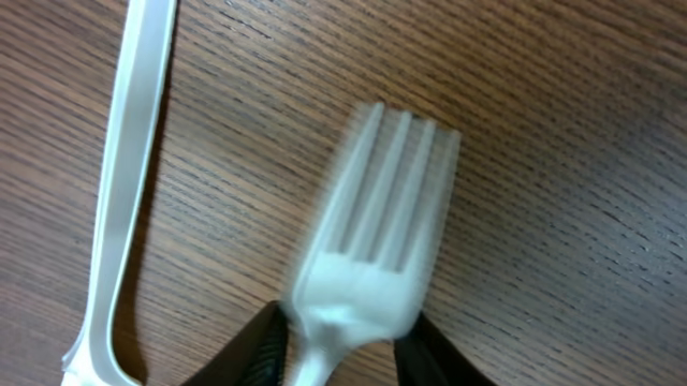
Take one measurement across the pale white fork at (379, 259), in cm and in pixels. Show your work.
True size ≈ 3.3 cm
Edges: (313, 234), (429, 278)
Size in the image = √((429 - 313)² + (278 - 234)²) = 124 px
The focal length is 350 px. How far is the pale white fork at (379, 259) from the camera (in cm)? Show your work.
Distance from the camera = focal length × true size / size in the image = 350 × 3.3 / 124 = 9.3 cm
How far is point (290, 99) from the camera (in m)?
0.081
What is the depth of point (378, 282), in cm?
9.1
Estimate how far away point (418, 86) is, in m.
0.076
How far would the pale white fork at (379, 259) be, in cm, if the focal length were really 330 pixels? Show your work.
Distance from the camera = focal length × true size / size in the image = 330 × 3.3 / 124 = 8.8 cm
